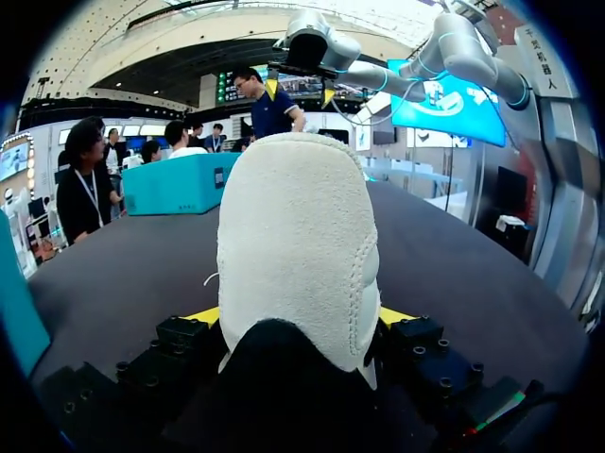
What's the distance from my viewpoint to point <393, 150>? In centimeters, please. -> 465.5 cm
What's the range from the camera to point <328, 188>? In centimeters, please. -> 6.3 cm
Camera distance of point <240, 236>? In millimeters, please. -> 66 mm
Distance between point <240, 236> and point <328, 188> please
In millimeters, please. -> 33 mm
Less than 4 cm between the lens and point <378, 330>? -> nope
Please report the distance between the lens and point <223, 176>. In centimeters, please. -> 51.5 cm
